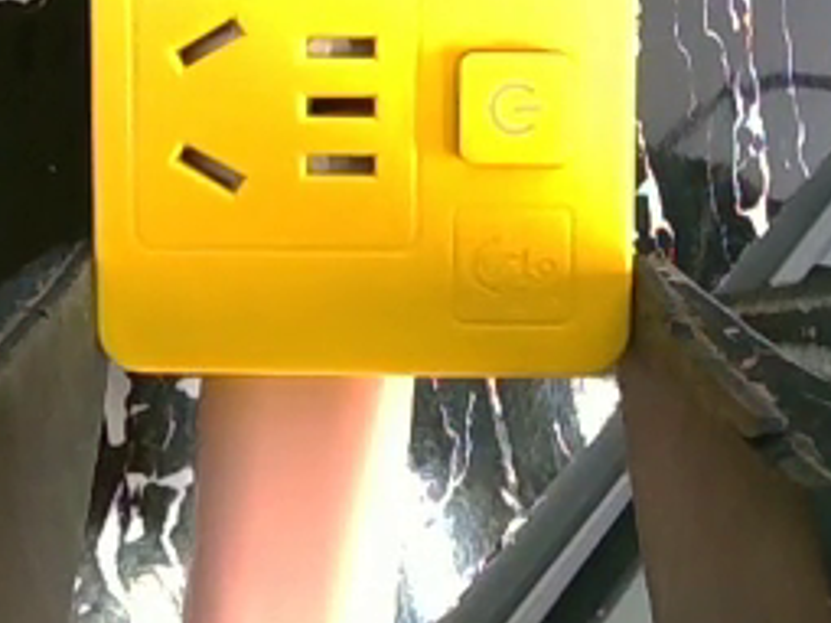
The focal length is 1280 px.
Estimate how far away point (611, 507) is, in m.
0.316
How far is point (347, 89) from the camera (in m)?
0.135
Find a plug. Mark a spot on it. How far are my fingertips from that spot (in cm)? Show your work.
Where the fingertips would meet: pixel (366, 295), depth ≈ 14.9 cm
Plug: pixel (366, 37), depth ≈ 13.5 cm
Forward = object depth - fingertip depth = 13.5 - 14.9 = -1.4 cm
Right of the fingertips ≈ 0.0 cm
Down from the fingertips ≈ -2.9 cm
Total distance = √(forward² + right² + down²) = √((-1.4)² + 0.0² + (-2.9)²) = 3.2 cm
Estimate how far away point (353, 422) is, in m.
0.145
